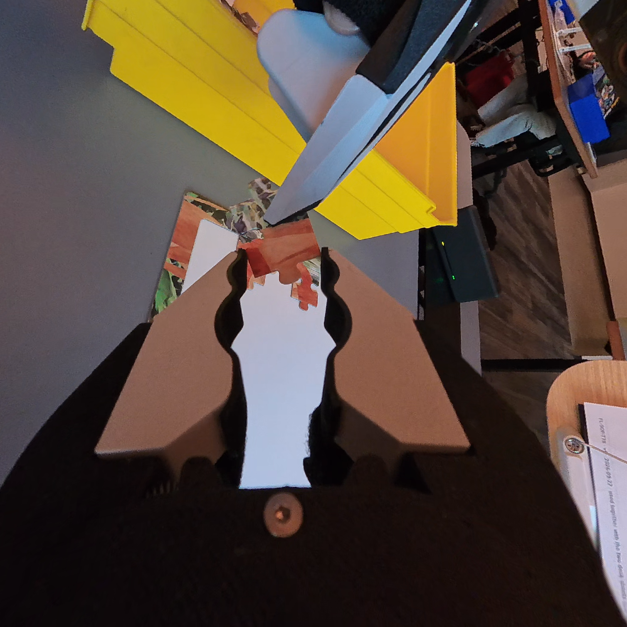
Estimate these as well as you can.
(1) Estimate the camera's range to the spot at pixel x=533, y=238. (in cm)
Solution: 363.8 centimeters
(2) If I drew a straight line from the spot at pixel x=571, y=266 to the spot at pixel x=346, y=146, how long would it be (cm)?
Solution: 558.7 centimeters
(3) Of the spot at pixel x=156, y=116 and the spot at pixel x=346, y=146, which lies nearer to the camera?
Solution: the spot at pixel x=346, y=146
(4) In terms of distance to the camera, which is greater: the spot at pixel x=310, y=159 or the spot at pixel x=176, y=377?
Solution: the spot at pixel x=310, y=159
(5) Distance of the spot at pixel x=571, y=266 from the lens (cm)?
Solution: 458.7 centimeters
